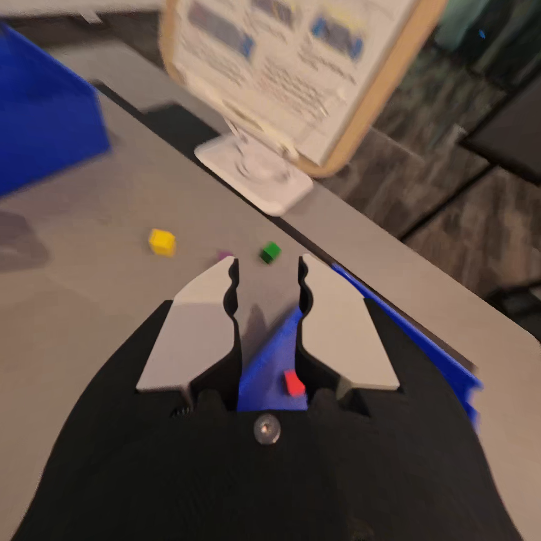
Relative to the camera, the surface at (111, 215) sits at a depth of 37cm.
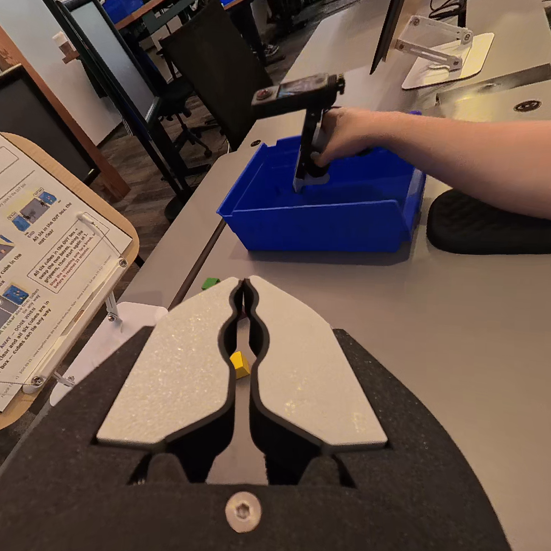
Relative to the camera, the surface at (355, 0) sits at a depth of 440cm.
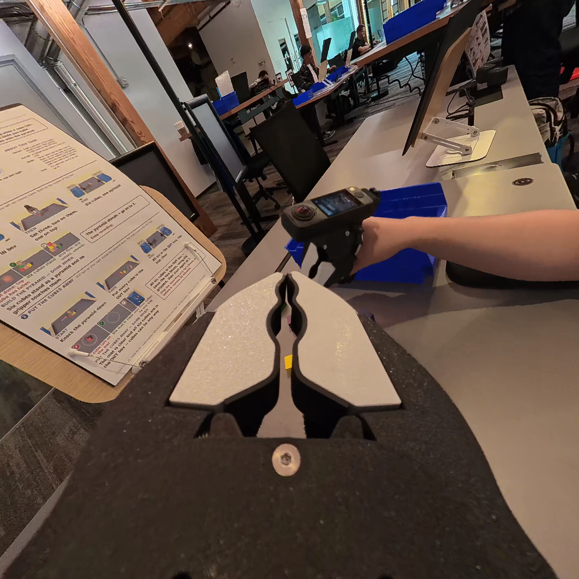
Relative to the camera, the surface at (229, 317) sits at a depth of 9cm.
